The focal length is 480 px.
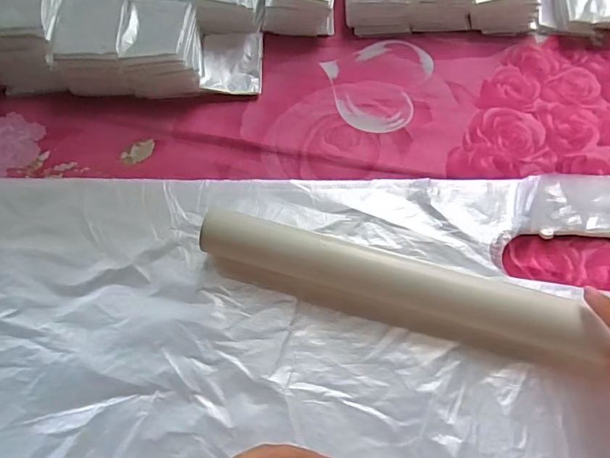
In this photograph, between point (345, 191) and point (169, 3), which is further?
point (169, 3)

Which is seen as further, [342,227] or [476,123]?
[476,123]

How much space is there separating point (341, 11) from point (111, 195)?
32.7cm

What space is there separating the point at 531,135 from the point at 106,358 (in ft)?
1.396

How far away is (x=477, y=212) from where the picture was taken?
0.417m

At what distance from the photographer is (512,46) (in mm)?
518

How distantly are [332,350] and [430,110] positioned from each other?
0.847ft

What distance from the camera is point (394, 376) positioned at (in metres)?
0.362

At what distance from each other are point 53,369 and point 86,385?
0.093 ft

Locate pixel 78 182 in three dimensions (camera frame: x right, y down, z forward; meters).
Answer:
(-0.206, -0.043, 0.442)

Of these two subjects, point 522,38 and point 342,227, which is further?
point 522,38

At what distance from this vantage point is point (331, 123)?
48.0 cm

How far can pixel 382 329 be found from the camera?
38.3 cm

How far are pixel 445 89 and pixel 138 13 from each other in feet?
1.051

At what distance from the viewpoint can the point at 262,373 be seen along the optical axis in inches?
14.43

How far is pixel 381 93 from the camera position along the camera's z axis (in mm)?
494

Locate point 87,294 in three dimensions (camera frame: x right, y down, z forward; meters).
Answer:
(-0.179, 0.054, 0.402)

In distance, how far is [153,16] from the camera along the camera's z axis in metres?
0.481

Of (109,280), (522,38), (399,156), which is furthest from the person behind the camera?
(522,38)

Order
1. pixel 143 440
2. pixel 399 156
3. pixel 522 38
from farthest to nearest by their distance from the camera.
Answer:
pixel 522 38 → pixel 399 156 → pixel 143 440

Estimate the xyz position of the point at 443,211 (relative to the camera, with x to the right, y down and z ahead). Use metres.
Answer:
(0.121, -0.015, 0.417)

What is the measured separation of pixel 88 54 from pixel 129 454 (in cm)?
35.6

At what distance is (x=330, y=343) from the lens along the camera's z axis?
37.8 centimetres
